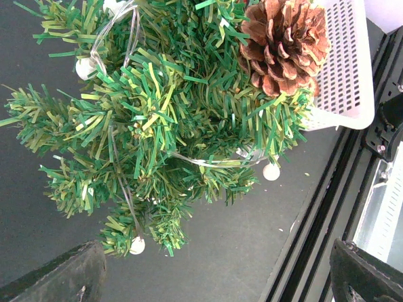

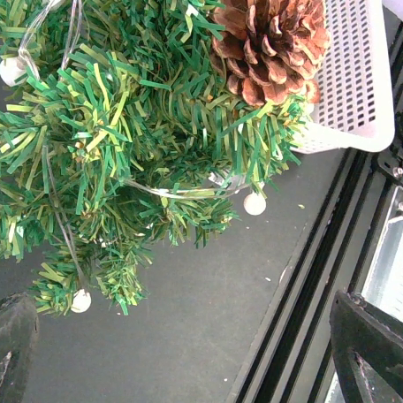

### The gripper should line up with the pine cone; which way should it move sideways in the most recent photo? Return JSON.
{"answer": "right"}

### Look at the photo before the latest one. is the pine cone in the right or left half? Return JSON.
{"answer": "right"}

